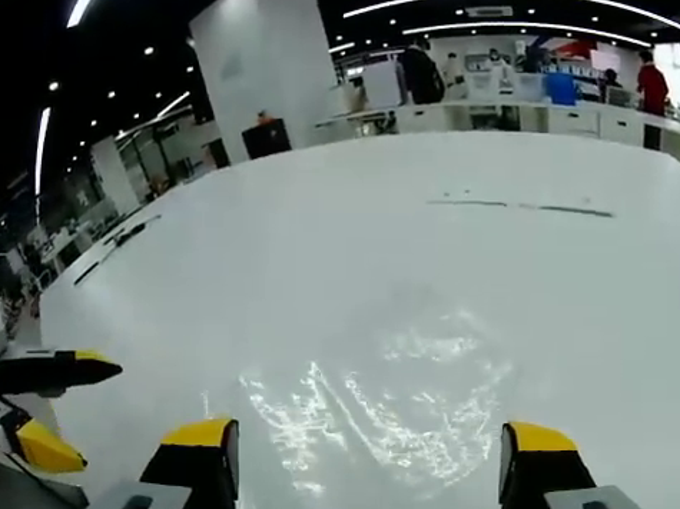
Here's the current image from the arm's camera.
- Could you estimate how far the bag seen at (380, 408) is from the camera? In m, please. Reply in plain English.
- In this image, the depth of the bag seen at (380, 408) is roughly 0.189 meters.
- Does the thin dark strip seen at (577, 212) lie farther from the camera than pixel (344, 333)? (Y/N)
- Y
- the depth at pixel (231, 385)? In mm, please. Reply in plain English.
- In camera coordinates, pixel (231, 385) has a depth of 240 millimeters.
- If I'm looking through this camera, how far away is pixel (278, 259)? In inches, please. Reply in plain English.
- From the viewpoint of this photo, pixel (278, 259) is 16.6 inches away.
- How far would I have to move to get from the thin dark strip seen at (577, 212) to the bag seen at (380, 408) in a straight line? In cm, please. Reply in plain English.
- The thin dark strip seen at (577, 212) and the bag seen at (380, 408) are 38.4 centimeters apart.
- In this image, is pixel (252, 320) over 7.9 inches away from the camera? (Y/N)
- Y
